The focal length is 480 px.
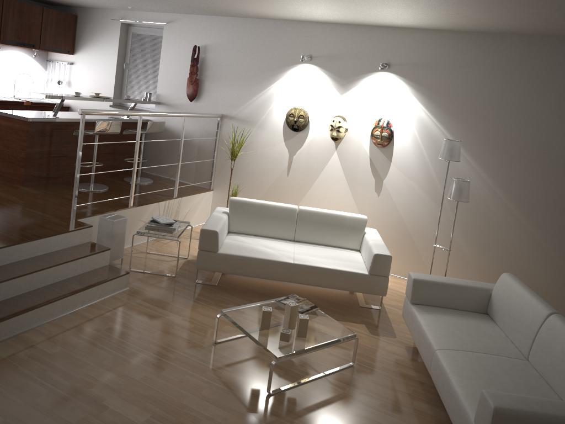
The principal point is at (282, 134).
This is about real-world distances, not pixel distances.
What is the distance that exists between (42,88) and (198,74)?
10.4ft

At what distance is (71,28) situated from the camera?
767 centimetres

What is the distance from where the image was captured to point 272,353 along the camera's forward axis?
3088 mm

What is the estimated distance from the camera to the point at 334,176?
584cm

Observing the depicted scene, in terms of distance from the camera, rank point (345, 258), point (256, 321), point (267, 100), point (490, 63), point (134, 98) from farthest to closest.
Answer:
1. point (134, 98)
2. point (267, 100)
3. point (490, 63)
4. point (345, 258)
5. point (256, 321)

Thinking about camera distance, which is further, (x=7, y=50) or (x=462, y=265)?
(x=7, y=50)

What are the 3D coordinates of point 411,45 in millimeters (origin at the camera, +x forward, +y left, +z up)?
(5399, -1440, 995)

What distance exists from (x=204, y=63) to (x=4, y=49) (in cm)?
330

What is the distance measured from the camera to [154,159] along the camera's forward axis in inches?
279

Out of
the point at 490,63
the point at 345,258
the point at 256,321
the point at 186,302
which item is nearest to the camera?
the point at 256,321

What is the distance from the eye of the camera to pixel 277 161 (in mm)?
6181

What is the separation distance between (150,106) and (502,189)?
4.94m

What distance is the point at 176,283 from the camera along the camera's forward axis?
14.9ft

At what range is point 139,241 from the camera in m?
5.46

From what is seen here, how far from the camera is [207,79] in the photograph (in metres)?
6.64

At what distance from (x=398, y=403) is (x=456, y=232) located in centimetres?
245

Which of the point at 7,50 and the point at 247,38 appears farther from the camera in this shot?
the point at 7,50

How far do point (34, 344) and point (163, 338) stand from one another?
852 millimetres

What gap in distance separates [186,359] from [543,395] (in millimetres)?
2225

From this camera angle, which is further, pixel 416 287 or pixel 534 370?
pixel 416 287

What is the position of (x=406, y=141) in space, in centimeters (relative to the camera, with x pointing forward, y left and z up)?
(544, -140, -8)

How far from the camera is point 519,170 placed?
4938mm

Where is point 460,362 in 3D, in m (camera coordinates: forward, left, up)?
(3.01, -1.11, -1.42)
